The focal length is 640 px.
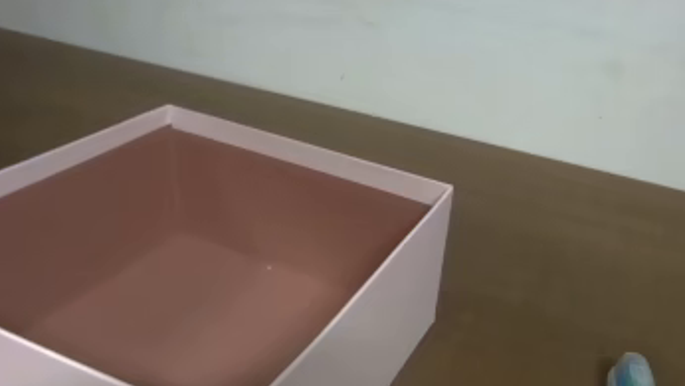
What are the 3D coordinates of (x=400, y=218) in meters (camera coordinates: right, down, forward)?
(0.034, 0.015, 0.359)

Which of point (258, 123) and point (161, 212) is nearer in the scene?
point (161, 212)

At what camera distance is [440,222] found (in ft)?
1.093

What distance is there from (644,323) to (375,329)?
204 millimetres

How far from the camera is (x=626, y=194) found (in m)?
0.546

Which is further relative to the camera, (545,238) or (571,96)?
(571,96)

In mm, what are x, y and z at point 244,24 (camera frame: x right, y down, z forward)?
(-99, -177, 703)

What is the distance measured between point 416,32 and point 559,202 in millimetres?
216

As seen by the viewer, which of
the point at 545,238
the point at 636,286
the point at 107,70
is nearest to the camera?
the point at 636,286

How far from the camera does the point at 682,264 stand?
0.449 m

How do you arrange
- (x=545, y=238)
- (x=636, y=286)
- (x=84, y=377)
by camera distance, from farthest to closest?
(x=545, y=238) → (x=636, y=286) → (x=84, y=377)

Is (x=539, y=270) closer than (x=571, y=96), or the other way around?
(x=539, y=270)

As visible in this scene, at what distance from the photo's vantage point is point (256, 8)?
69.0 centimetres

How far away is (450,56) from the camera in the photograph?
0.614 metres

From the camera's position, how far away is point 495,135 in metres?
0.625

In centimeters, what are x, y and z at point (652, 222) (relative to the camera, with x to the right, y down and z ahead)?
(25.7, 2.4, 50.3)

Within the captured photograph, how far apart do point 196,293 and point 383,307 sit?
0.153m

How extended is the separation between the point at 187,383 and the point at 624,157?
1.433ft

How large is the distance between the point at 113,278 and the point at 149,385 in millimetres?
99

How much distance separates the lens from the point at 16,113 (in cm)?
63.1

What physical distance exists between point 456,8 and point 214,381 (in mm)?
407

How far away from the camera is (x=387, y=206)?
360 millimetres

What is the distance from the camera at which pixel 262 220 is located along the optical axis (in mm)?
416
